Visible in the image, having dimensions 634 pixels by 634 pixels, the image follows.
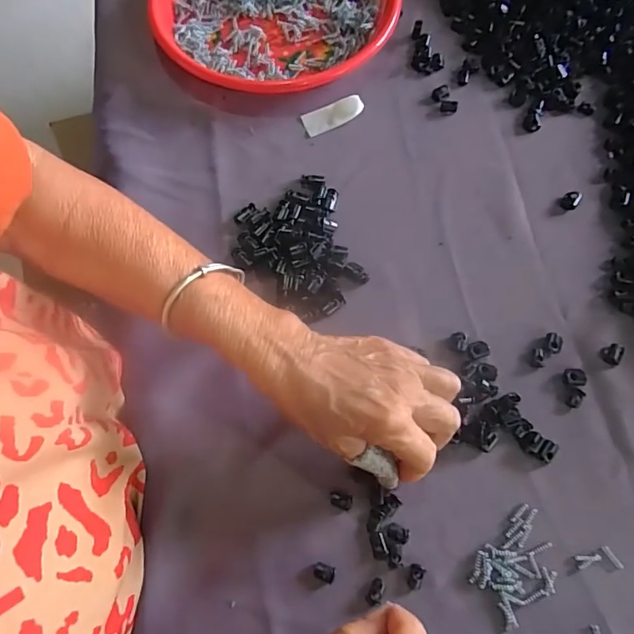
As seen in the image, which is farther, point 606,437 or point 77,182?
point 606,437

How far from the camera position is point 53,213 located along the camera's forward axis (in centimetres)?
25.3

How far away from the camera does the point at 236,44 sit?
0.46 m

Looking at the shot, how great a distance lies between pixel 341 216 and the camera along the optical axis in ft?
1.29

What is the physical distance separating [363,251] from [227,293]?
0.14 metres

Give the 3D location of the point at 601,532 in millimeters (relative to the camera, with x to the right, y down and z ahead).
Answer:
(189, 144, 310)

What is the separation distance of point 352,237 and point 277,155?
11.1 cm

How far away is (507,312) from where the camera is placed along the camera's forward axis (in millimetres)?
362

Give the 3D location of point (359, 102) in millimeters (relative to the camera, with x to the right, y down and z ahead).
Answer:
(39, -196, 426)

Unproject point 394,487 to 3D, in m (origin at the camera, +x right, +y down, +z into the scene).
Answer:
(0.052, 0.115, 0.313)

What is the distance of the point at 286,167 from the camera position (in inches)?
16.39

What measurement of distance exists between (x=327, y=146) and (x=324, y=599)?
359 millimetres

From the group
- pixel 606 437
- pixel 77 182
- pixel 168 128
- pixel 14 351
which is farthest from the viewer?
pixel 168 128

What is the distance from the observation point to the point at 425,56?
1.459 feet

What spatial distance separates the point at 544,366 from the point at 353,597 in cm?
21.0

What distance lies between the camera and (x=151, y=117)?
43.4 centimetres

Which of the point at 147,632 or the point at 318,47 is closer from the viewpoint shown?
the point at 147,632

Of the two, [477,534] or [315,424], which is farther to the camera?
[477,534]

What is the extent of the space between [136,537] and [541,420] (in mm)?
286

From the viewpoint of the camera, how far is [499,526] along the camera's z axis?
0.31 metres

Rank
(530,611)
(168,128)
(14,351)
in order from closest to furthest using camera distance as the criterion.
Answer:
(14,351), (530,611), (168,128)

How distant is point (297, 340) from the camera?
27.9cm

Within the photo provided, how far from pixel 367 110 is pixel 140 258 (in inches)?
10.60
